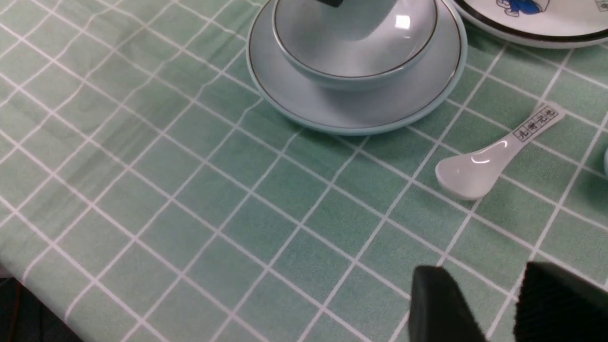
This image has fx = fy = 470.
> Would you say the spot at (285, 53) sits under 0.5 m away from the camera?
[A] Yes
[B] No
A
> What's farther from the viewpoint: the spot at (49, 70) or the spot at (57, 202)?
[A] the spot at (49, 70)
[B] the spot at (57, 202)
A
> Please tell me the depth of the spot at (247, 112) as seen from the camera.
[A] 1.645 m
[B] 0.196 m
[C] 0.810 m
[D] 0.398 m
D
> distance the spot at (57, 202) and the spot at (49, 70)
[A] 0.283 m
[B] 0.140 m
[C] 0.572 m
B
